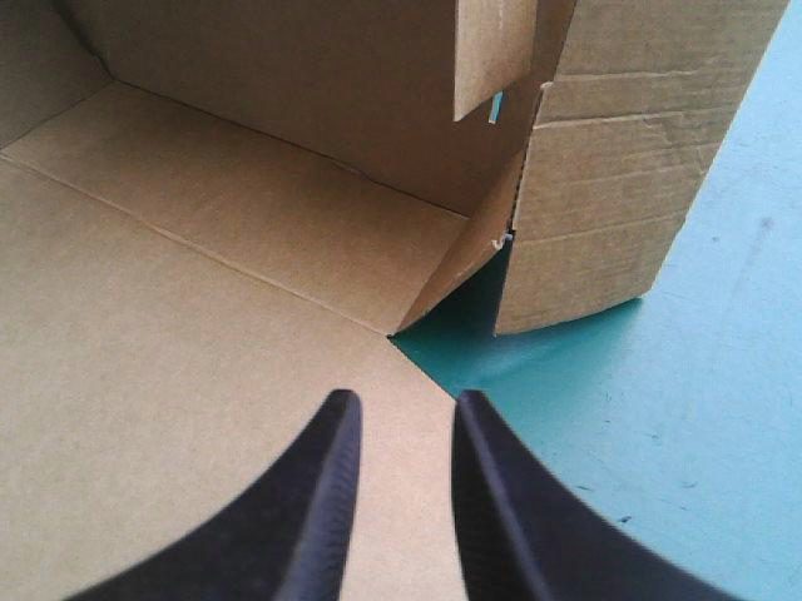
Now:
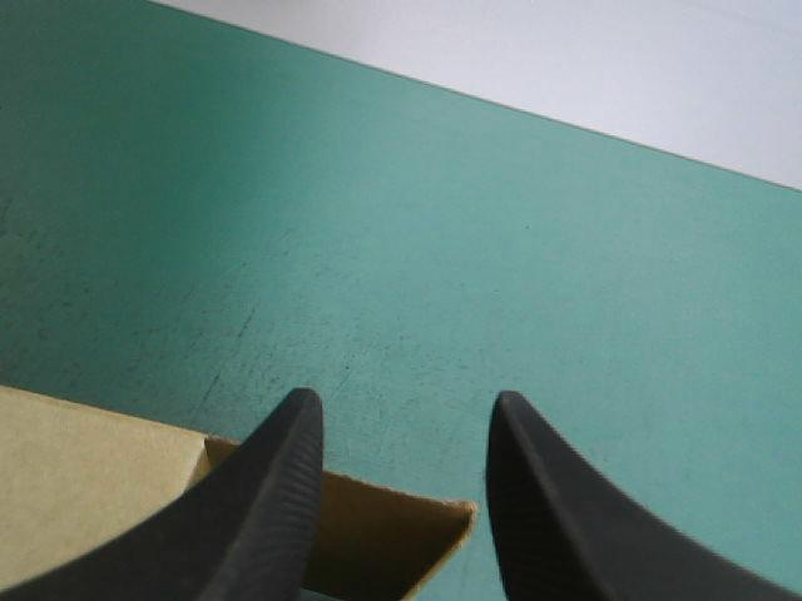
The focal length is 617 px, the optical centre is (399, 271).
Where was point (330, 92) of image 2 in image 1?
out of view
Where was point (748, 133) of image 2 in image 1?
out of view
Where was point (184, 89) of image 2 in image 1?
out of view
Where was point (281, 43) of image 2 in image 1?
out of view
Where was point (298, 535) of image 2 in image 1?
on the gripper
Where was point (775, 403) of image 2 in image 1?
out of view
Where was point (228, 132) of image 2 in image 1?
out of view
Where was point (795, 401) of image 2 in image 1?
out of view
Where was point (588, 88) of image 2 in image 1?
out of view
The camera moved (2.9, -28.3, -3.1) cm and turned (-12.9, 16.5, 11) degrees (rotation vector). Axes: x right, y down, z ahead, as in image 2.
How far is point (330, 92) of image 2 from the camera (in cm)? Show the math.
Same point in image 1: out of view, so can't triangulate
Depth by eye ≈ 58.2 cm
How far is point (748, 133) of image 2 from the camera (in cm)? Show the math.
Same point in image 1: out of view, so can't triangulate
Depth by eye ≈ 59.3 cm
